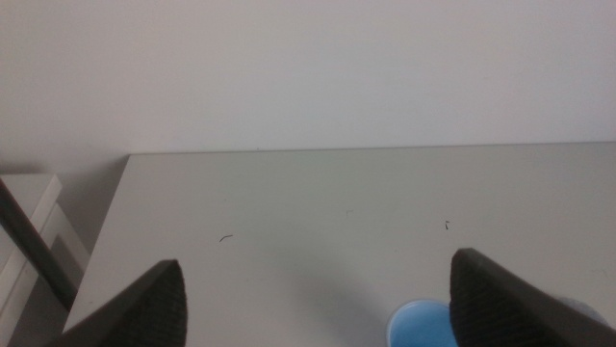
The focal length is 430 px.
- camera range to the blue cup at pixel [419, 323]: 351mm
